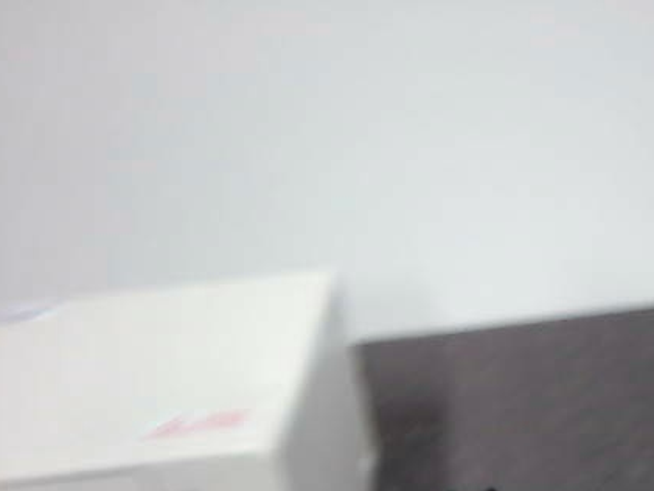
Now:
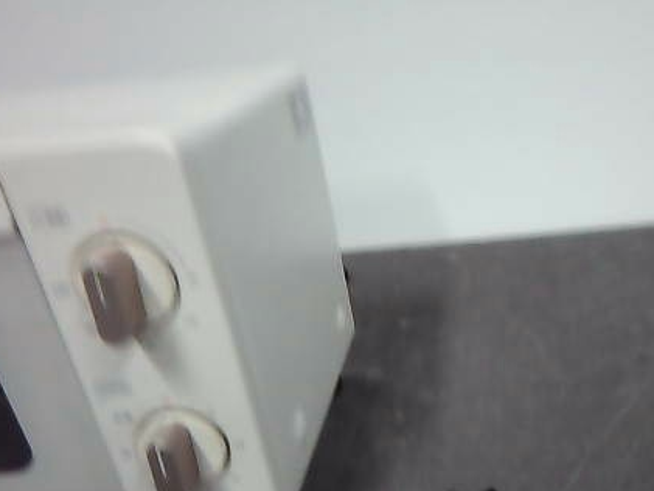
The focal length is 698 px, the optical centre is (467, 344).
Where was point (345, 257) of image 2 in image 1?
[352, 347]
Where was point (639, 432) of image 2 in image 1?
out of view
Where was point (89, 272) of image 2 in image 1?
out of view
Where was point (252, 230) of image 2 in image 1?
[311, 462]
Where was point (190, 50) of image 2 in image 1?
[209, 183]
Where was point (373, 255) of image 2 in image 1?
[376, 346]
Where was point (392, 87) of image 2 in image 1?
[389, 207]
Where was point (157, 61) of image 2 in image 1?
[180, 193]
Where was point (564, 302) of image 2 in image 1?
[547, 404]
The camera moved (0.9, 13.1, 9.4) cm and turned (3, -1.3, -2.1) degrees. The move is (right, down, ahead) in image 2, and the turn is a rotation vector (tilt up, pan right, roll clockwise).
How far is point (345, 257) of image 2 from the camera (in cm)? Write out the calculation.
Match in image 1: (352, 347)
Lens distortion: small
With the camera's turn undone = (352, 347) rotated by (-3, 1.3, 2.1) degrees = (367, 380)
Disparity in y = 380 − 257 = 123 px
Pixels from centre = 380 − 344 = 36 px
Depth = (focal length × move down − pixels from centre × move ahead) / disparity = (698 × 13.1 − 36 × 9.4) / 123 = (9143.8 − 338.4) / 123 = 8805.4 / 123 = 71.6 cm
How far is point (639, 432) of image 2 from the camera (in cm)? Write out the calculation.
Match in image 1: out of view, so can't triangulate
Estimated depth ≈ 40.7 cm
